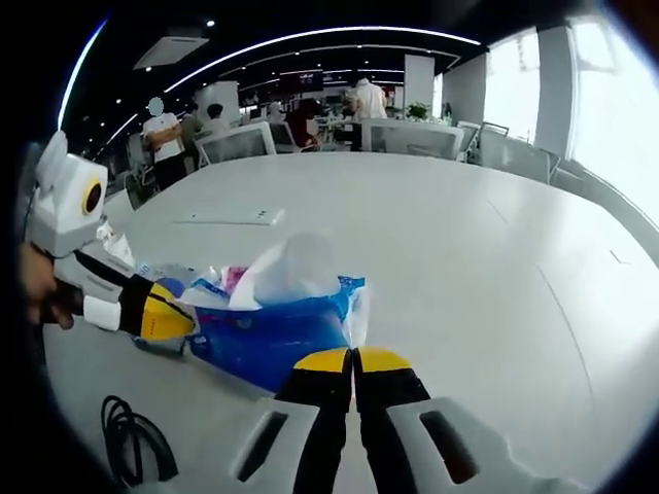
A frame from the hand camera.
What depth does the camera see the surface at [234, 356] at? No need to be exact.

about 121 mm

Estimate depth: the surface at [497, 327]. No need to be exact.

about 192 mm

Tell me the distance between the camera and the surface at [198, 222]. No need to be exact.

about 403 mm

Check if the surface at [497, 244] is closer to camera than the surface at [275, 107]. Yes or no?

yes

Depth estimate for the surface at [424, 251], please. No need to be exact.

about 308 mm

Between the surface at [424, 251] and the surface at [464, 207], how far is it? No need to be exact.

about 222 mm

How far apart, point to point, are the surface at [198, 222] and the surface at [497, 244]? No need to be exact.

about 611 mm

